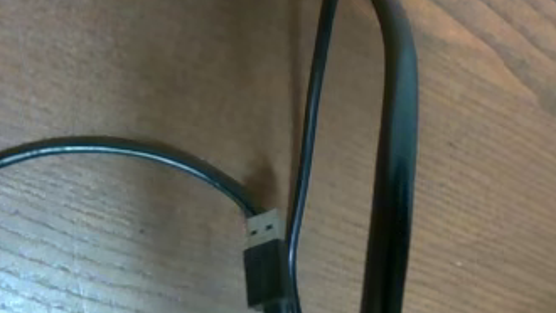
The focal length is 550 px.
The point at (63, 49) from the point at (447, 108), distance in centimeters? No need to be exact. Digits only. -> 15
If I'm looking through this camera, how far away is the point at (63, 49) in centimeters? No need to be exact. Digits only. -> 20
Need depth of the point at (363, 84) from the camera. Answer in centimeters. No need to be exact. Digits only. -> 23
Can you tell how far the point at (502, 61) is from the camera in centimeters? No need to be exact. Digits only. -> 24
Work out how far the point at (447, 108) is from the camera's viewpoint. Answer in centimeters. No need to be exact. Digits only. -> 24
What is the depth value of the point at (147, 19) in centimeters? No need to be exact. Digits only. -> 21
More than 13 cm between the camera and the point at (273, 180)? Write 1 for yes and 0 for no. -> 1
